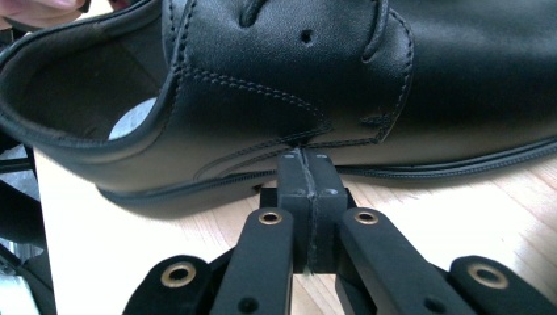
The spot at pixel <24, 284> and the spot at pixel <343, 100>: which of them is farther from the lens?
the spot at pixel <24, 284>
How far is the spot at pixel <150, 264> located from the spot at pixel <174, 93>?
12.7 centimetres
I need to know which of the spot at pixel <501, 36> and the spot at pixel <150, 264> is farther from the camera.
the spot at pixel <150, 264>
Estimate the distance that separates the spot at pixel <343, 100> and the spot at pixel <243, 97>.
3.7 centimetres
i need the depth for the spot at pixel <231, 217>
16.4 centimetres
